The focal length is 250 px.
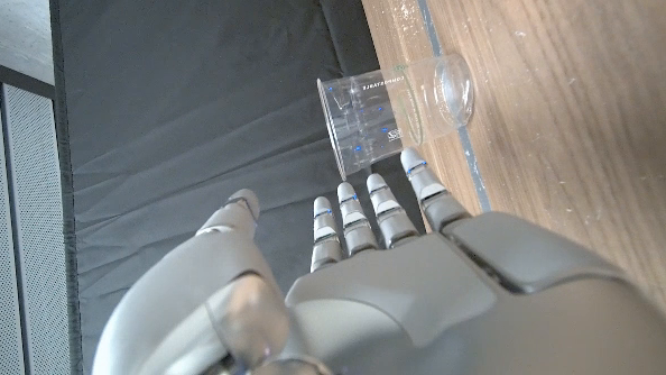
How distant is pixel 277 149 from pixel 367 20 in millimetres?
337

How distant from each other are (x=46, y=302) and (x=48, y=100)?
0.889 metres

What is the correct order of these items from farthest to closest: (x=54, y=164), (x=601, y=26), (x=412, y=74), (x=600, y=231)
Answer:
(x=54, y=164), (x=412, y=74), (x=600, y=231), (x=601, y=26)

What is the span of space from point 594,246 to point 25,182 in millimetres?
1763

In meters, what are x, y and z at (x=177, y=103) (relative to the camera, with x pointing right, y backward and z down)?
(-0.395, -0.612, -0.195)

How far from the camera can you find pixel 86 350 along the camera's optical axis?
21.75 inches

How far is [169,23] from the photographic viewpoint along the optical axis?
2.146ft

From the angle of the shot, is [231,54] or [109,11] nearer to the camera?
[231,54]

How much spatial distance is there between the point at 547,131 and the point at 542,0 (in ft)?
0.208

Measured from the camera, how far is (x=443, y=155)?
0.316 metres

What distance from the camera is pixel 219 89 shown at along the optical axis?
0.600 m

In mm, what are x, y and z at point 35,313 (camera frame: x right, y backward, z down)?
(-1229, -960, 479)

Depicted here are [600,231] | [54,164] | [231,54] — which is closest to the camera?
[600,231]

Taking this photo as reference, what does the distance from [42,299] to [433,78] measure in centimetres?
160.6

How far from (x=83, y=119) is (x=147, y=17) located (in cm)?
31.4

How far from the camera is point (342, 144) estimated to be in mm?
212

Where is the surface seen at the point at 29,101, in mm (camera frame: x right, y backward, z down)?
(-1461, -1122, -379)

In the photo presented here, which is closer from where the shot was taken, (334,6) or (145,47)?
(334,6)

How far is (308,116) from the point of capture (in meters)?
0.559

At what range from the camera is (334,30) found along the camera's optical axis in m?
0.579

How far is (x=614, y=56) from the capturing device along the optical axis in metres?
0.109

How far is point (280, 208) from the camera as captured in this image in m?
0.540
